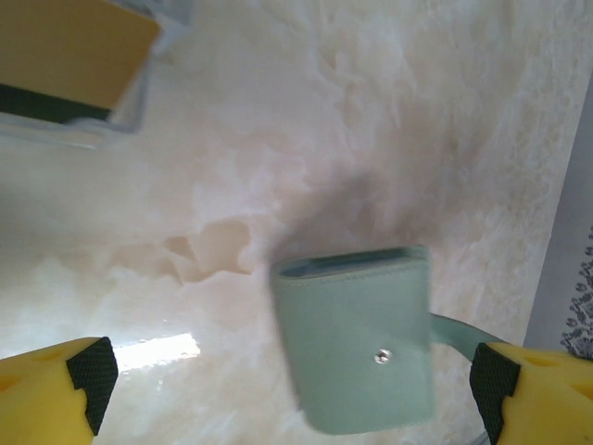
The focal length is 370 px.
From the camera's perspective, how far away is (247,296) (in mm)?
175

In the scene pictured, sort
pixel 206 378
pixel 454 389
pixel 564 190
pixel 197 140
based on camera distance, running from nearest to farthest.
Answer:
pixel 197 140 → pixel 206 378 → pixel 454 389 → pixel 564 190

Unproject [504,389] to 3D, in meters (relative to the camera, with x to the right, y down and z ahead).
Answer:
(0.048, 0.037, 0.081)

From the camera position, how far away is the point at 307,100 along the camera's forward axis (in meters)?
0.18

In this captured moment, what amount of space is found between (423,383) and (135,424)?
140 mm

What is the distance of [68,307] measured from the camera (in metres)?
0.12

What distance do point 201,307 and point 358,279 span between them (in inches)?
2.78

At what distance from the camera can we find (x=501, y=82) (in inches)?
12.68

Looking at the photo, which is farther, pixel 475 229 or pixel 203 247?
pixel 475 229

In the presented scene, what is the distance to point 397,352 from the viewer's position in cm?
18.1

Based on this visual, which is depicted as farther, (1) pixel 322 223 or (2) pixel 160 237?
(1) pixel 322 223

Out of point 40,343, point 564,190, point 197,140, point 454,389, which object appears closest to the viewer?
point 40,343

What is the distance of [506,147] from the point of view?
360mm

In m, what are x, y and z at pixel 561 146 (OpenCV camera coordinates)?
(0.374, -0.109, 0.496)

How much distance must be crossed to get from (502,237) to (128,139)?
407 mm

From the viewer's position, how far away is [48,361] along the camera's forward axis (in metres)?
0.08

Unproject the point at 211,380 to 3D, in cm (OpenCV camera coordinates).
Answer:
(-3.7, 7.3, 17.1)

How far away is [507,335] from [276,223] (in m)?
0.47

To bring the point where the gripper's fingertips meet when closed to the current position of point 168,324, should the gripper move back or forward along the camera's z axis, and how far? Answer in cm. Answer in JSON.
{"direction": "forward", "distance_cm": 5.6}

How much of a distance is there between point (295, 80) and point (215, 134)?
49 millimetres

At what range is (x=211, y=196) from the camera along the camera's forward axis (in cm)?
15.2

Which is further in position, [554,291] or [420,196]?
[554,291]

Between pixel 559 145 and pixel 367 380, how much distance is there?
18.90 inches

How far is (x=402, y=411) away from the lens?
19.6cm

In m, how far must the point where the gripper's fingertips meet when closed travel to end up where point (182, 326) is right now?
0.08

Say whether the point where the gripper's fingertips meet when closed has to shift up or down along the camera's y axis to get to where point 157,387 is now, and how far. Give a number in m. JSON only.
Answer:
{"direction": "down", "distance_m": 0.034}

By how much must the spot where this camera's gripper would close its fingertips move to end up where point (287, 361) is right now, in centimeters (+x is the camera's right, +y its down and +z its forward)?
(-0.2, 4.2, 11.1)
